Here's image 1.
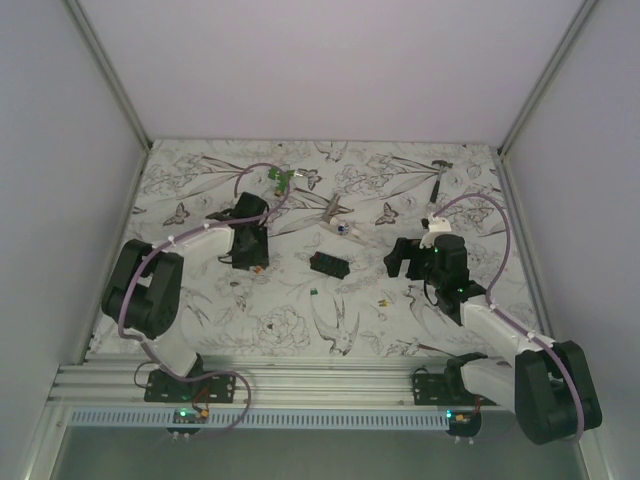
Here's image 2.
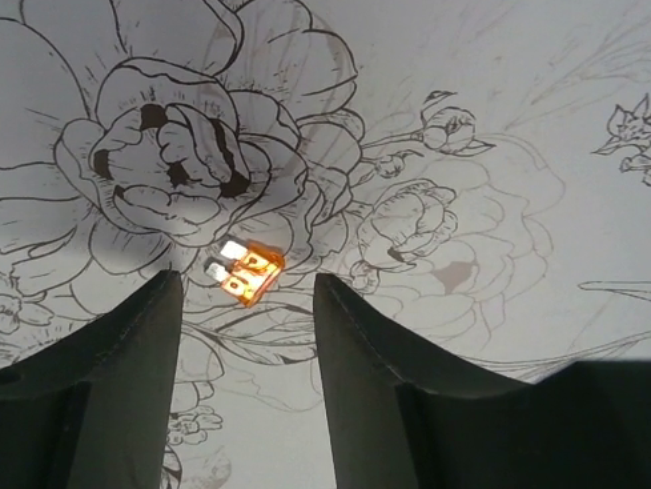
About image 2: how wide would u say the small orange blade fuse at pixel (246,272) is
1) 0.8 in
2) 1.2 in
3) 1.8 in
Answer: 1) 0.8 in
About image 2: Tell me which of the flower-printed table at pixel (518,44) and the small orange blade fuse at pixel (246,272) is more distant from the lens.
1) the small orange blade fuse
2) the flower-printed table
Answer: 1) the small orange blade fuse
